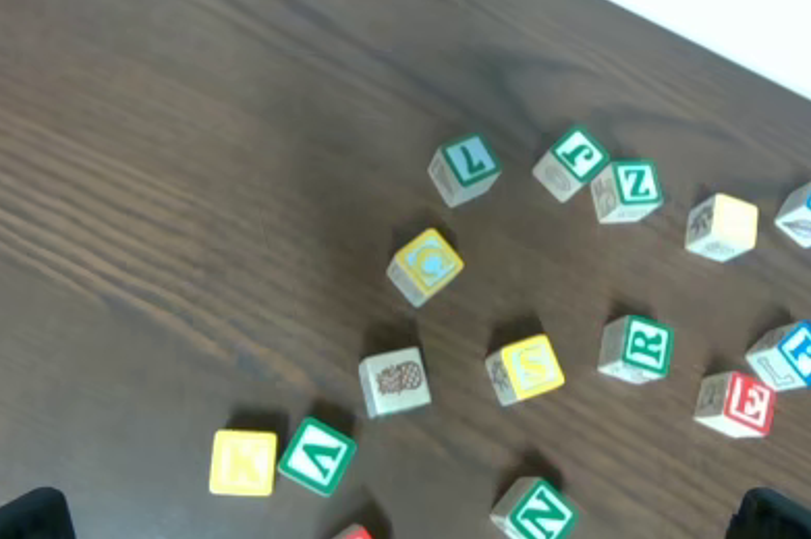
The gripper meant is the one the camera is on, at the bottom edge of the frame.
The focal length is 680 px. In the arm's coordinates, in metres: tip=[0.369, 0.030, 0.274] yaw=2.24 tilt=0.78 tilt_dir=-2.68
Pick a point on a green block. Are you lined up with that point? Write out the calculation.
Green block: pixel (320, 452)
Spot straight below the gripper: (287, 508)
Error right in the picture ≈ 0.014 m
Error up in the picture ≈ 0.027 m
Picture right, in the arm's axes = (cos(yaw), sin(yaw)) = (cos(2.24), sin(2.24)) = (-0.620, 0.784)
Picture up, in the arm's axes = (-sin(yaw), cos(yaw)) = (-0.784, -0.620)
Move = error right * picture right + error up * picture up = 0.014 * (-0.620, 0.784) + 0.027 * (-0.784, -0.620) = (-0.030, -0.006) m
Target = tip + move = (0.369, 0.030) + (-0.030, -0.006) = (0.339, 0.024) m
Length of the move = sqrt((-0.030)^2 + (-0.006)^2) = 0.031 m
Lined up (within 0.02 m)? 0.031 >= 0.02, so no
